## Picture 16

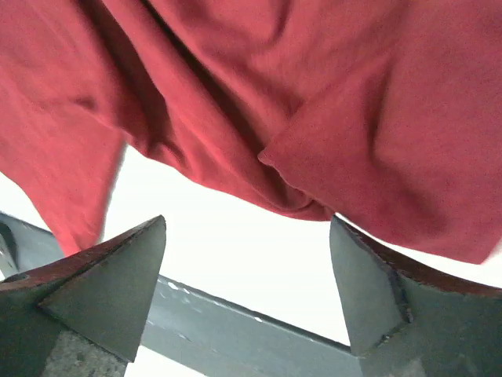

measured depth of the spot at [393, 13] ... 4.6 in.
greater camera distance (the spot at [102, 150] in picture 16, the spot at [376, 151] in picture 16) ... The spot at [102, 150] in picture 16.
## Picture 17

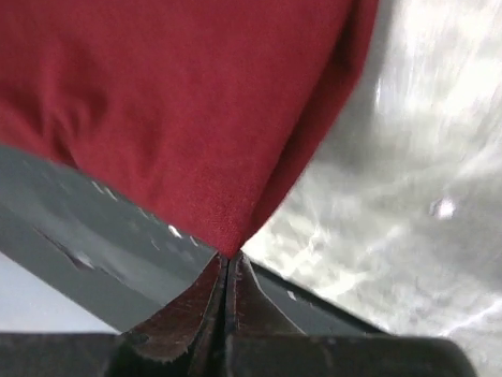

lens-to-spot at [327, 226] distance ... 7.9 in.
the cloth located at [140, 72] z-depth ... 7.9 in.
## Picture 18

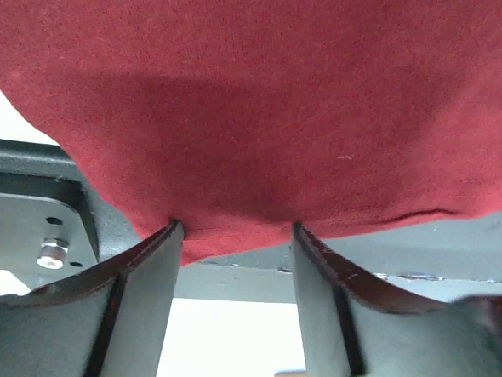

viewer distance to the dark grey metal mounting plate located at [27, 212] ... 5.0 in.
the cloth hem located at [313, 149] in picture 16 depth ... 6.1 in.
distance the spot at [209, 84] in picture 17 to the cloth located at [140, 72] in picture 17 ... 1.5 in.
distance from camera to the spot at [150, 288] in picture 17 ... 10.9 in.
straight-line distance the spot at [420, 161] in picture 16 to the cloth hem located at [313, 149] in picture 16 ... 1.9 in.
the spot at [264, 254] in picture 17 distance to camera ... 8.9 in.
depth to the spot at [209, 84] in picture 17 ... 7.3 in.
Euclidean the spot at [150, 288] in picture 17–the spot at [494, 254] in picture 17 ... 7.9 in.
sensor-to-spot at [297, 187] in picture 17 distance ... 7.9 in.
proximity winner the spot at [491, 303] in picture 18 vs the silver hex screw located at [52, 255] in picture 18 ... The spot at [491, 303] in picture 18.
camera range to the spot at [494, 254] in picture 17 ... 6.6 in.
